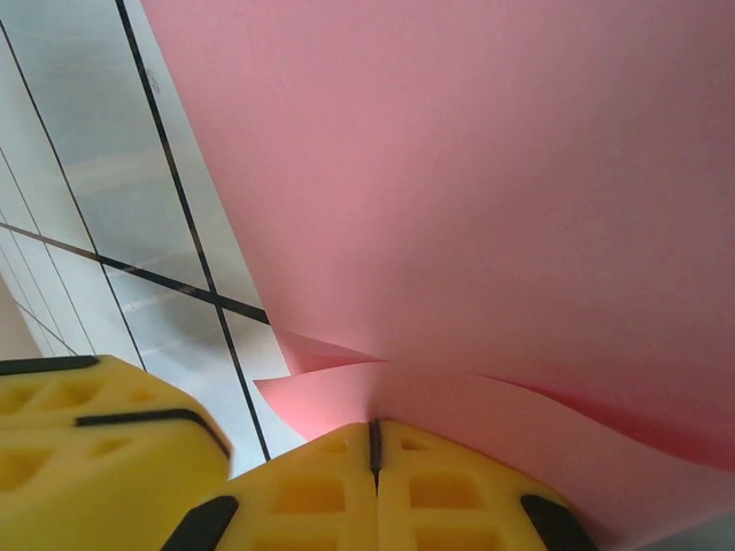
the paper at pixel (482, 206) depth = 6 cm.
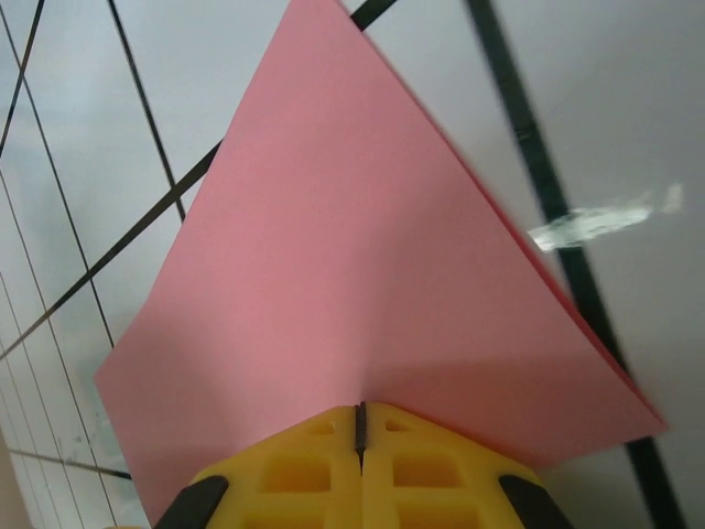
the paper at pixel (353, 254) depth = 9 cm.
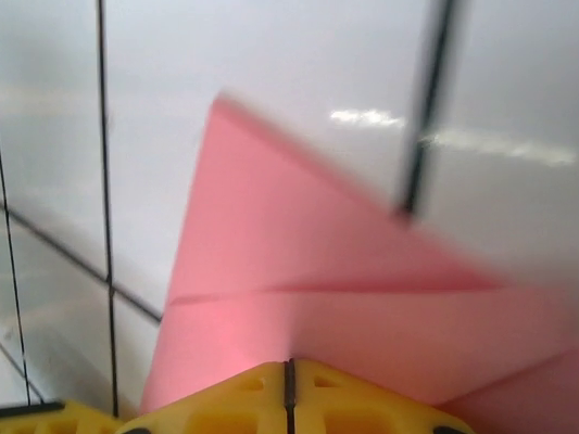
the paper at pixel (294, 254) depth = 9 cm.
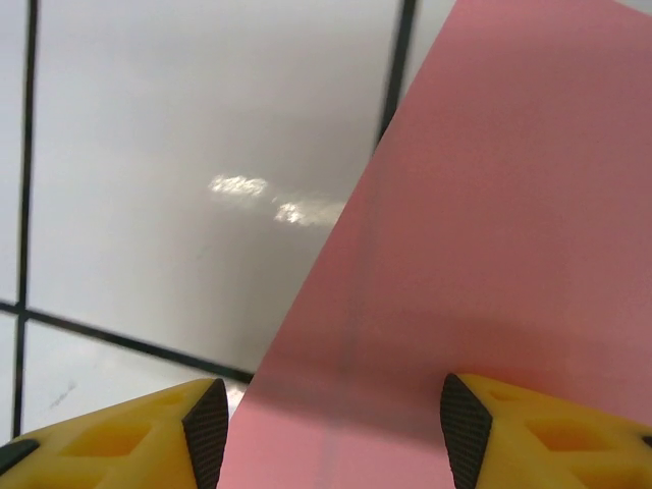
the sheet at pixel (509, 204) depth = 8 cm.
